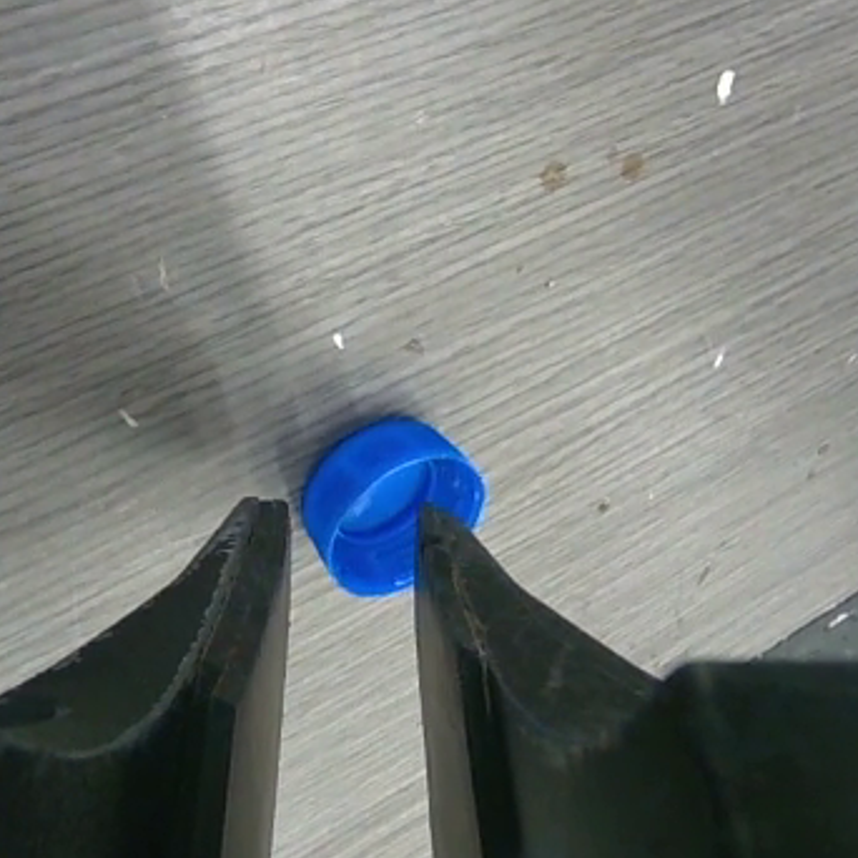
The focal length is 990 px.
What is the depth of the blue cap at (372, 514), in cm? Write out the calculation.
Physical size ≈ 2.9 cm
Edges: (324, 559), (450, 444)
Size in pixels = √((450 - 324)² + (559 - 444)²) = 171 px
Depth = focal length × physical size / size in pixels = 990 × 2.9 / 171 = 16.8 cm
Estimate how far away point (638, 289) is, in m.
0.18
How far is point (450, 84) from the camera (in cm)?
14.1
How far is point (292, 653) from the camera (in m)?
0.19
